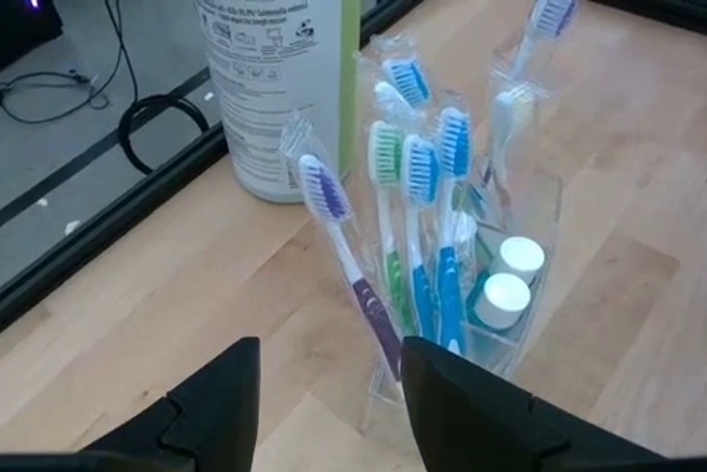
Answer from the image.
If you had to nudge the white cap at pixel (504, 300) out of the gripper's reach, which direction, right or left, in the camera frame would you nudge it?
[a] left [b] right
[b]
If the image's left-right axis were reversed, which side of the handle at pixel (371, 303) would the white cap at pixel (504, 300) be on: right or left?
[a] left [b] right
[a]
